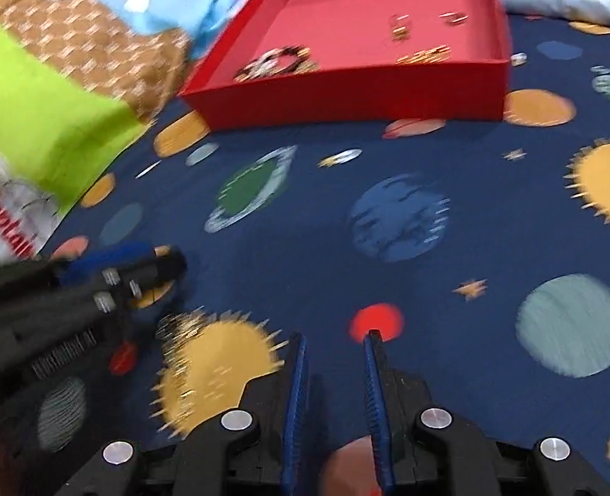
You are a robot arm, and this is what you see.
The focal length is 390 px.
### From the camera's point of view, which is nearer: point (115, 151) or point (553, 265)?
Point (553, 265)

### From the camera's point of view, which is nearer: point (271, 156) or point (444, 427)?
Point (444, 427)

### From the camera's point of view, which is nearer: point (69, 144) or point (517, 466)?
Point (517, 466)

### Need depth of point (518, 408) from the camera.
12.2 centimetres

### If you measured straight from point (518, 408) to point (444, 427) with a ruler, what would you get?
7.6 centimetres

